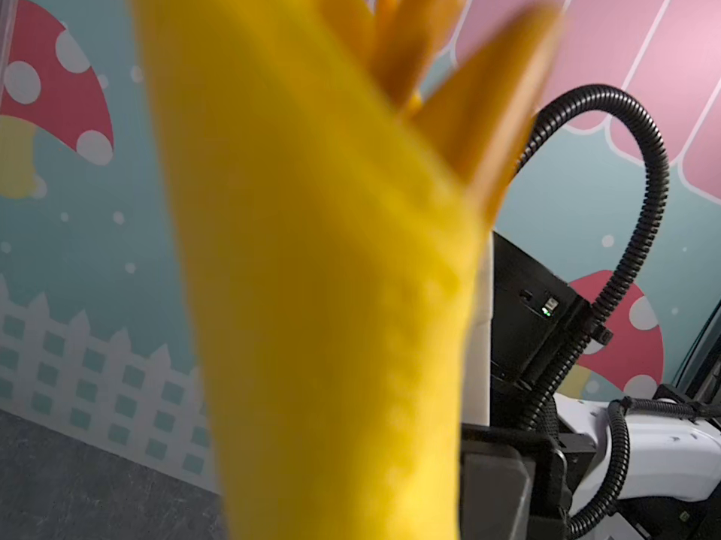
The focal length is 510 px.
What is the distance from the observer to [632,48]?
59.6 centimetres

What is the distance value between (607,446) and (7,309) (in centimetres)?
79.1

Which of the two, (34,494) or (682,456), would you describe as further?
(34,494)

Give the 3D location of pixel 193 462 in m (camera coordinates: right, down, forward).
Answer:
(-0.255, 0.278, 0.782)

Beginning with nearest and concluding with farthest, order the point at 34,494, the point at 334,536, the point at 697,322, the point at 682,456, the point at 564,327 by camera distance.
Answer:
the point at 334,536
the point at 564,327
the point at 682,456
the point at 34,494
the point at 697,322

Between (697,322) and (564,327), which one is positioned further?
(697,322)

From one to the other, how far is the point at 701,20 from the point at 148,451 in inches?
36.48

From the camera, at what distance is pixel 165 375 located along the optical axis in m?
0.749

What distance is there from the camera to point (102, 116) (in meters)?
0.665

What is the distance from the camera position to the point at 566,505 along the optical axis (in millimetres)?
167

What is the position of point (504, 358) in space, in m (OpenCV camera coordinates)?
(0.067, 0.039, 0.229)

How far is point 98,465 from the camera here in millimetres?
699

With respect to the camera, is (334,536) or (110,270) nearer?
(334,536)

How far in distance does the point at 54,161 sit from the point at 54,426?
1.239ft

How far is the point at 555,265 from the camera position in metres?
0.667

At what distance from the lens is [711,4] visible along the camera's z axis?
22.76 inches

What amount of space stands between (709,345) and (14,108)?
0.969 m

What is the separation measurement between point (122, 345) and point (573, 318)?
0.682 metres

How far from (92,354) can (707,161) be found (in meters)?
0.874

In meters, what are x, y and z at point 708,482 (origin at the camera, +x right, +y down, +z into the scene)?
(0.265, 0.152, 0.366)

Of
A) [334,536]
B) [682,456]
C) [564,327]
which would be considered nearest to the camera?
[334,536]

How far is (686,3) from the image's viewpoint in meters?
0.580

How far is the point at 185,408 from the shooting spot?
0.760m
